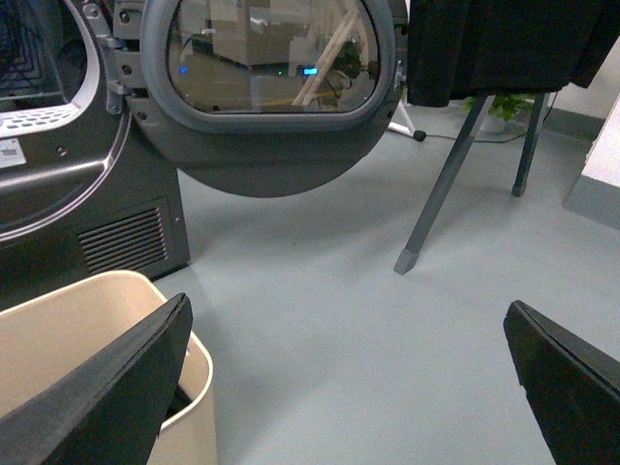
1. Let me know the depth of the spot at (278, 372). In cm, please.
68.4 cm or so.
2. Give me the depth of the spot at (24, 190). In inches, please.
Its depth is about 25.2 in.
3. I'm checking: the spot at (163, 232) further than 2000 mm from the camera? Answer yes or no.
no
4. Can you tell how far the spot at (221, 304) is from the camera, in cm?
84.1 cm from the camera.
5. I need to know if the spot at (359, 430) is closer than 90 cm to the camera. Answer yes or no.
yes
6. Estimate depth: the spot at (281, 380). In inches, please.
Roughly 26.4 in from the viewpoint.
